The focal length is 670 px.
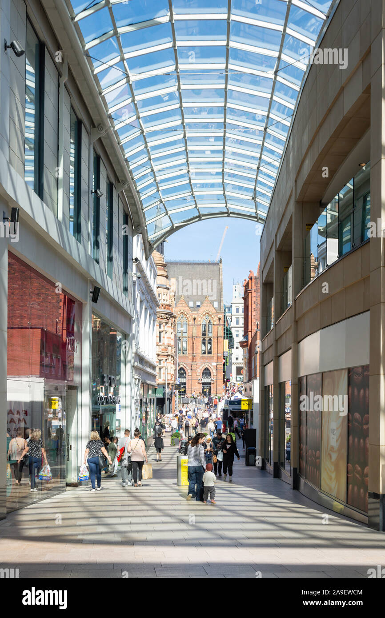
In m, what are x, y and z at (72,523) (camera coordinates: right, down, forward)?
(-1.96, 3.49, 11.00)

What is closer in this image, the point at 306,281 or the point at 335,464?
the point at 335,464

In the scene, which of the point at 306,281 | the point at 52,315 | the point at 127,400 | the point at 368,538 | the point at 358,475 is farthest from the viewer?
the point at 127,400

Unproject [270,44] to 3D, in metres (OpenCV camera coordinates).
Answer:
(2.10, -7.08, 18.06)

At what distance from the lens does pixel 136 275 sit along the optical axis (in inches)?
1196

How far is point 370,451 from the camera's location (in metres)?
10.4

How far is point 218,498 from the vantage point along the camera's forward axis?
15.2 m

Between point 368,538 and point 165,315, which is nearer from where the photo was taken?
point 368,538

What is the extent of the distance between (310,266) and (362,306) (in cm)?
595

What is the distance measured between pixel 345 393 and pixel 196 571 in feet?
20.2

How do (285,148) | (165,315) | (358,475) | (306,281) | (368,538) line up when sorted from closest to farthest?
(368,538), (358,475), (306,281), (285,148), (165,315)

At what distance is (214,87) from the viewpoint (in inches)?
834

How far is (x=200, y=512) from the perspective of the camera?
41.2ft

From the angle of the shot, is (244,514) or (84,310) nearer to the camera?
(244,514)

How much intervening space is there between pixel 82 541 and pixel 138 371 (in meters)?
25.4

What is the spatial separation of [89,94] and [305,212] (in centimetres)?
678

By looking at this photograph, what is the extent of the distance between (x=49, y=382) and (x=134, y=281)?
1719 centimetres

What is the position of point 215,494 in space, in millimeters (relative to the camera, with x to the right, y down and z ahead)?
(562, 4467, 16219)

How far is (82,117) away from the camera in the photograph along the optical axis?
18.4 metres

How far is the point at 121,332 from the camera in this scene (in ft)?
90.2

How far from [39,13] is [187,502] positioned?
34.3 ft

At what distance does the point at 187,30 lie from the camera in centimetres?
1780

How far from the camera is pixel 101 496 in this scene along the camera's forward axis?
15359 millimetres
